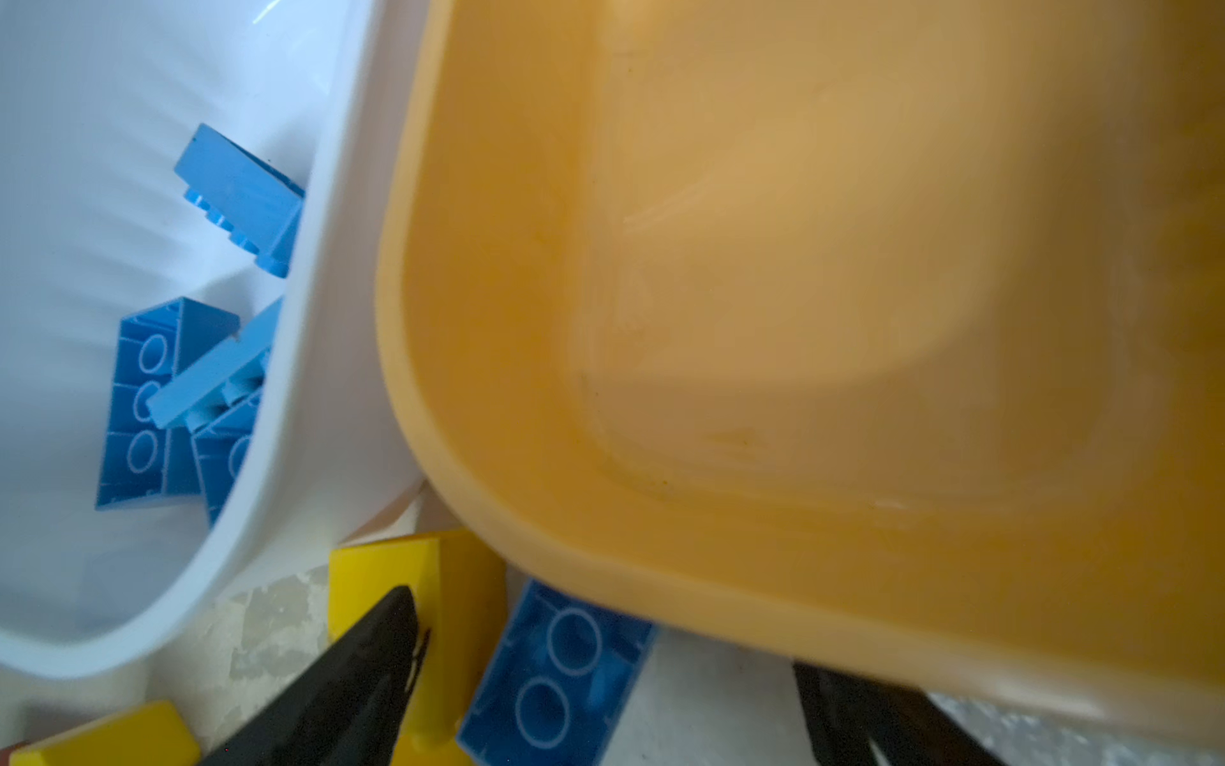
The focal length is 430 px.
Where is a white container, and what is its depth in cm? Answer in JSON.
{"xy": [117, 73], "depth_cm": 16.4}
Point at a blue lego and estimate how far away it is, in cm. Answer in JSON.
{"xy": [568, 660], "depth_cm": 9.9}
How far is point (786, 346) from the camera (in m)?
0.117
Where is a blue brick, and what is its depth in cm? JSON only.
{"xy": [223, 378], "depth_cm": 12.5}
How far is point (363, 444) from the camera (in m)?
0.099
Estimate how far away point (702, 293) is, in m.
0.125
